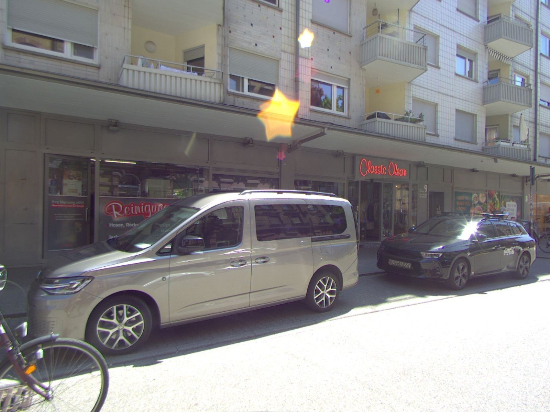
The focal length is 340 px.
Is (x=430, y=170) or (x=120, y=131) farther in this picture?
(x=430, y=170)

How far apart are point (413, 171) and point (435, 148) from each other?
2.00 m

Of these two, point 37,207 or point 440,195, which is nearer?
point 37,207

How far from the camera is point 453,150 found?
13016 mm

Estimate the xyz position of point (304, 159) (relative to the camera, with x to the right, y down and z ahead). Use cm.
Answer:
(99, -150, 1146)

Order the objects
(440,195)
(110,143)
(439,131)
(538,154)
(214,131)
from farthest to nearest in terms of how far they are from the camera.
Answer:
(538,154), (440,195), (439,131), (214,131), (110,143)

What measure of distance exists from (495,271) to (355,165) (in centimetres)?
560

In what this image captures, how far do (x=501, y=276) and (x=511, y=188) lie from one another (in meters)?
13.2

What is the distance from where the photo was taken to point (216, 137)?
32.0 feet

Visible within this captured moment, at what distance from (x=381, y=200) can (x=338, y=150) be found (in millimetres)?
5175

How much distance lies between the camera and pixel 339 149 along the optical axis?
1221 cm

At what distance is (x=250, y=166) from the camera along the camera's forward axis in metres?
10.3

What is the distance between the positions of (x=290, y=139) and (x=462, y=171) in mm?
10275

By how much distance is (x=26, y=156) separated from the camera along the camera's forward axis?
7374 mm

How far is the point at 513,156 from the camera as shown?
640 inches

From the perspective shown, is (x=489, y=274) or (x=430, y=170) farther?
(x=430, y=170)

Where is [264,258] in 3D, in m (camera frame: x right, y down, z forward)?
(-0.15, 0.69, 4.68)

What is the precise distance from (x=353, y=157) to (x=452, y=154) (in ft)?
14.1

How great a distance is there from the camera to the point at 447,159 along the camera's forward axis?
1466cm

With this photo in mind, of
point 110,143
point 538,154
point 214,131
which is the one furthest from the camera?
point 538,154

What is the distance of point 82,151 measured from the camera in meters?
7.93

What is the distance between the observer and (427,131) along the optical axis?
12629 mm

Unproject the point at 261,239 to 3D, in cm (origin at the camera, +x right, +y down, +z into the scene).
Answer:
(-19, 44, 454)
